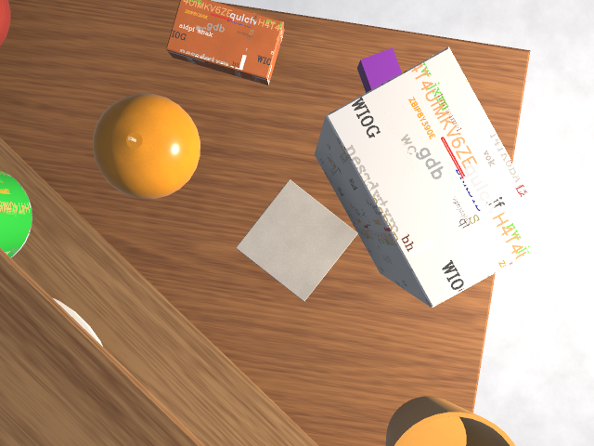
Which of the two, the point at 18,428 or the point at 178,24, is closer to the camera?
the point at 18,428

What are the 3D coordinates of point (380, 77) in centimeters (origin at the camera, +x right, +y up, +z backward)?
(5.9, 10.4, -41.7)

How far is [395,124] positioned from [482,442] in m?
0.262

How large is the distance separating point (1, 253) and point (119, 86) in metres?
0.196

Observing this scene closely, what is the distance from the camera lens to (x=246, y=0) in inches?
46.66

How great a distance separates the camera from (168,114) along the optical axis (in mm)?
385

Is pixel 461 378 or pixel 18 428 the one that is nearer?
pixel 18 428

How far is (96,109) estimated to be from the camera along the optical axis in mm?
442

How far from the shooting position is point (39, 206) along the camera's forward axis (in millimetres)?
436

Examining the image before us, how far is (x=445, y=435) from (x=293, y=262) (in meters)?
0.184

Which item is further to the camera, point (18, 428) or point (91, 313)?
point (91, 313)

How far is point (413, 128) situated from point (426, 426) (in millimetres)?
263

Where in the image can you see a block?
(378,69)

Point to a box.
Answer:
(225, 39)

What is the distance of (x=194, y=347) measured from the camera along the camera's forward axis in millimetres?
437

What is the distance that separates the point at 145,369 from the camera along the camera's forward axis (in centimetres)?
43.7

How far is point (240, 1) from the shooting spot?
46.66 inches

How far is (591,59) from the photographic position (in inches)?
46.72

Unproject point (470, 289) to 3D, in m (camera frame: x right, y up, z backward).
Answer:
(0.131, -0.050, -0.443)
